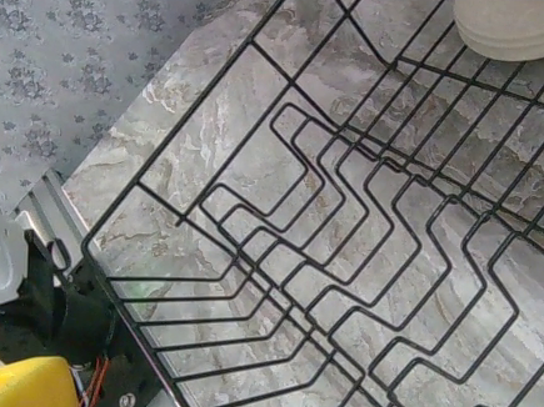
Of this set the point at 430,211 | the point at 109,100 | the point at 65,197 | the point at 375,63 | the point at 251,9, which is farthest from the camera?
the point at 109,100

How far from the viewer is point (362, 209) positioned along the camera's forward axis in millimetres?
394

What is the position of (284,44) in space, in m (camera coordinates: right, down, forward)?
(0.015, -0.179, 0.544)

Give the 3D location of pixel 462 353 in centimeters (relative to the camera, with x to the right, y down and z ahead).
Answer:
(12.2, 9.6, 30.5)

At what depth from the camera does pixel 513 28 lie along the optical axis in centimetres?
31.4

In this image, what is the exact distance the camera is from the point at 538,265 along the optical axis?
301 mm

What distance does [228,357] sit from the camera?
404 mm

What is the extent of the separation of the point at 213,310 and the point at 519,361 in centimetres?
25.0

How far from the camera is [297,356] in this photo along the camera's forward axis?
370 mm

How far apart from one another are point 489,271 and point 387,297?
75mm

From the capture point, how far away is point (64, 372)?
97mm

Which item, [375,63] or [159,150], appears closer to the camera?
[159,150]

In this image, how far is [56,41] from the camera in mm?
639

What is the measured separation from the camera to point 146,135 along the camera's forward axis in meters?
0.613

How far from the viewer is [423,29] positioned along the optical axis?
0.440 m

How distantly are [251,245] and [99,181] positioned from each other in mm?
277

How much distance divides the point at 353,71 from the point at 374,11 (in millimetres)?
76

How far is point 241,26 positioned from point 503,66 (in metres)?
0.339

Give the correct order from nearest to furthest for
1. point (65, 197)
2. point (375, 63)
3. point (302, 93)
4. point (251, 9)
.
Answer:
point (302, 93), point (375, 63), point (251, 9), point (65, 197)

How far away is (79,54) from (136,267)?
12.80 inches

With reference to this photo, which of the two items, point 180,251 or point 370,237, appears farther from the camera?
point 180,251

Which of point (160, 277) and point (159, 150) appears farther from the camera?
point (160, 277)

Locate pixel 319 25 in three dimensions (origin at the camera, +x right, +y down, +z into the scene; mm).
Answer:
(52, -194, 525)
